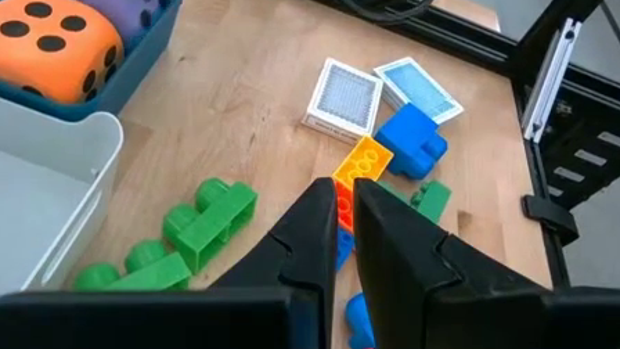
> To back away from the small blue brick at [408, 136], should the gripper move toward the left or right side of the image?
Left
> To slide the small blue brick at [408, 136] toward the centre of the photo, which side of it should you push on, right or left?
Right
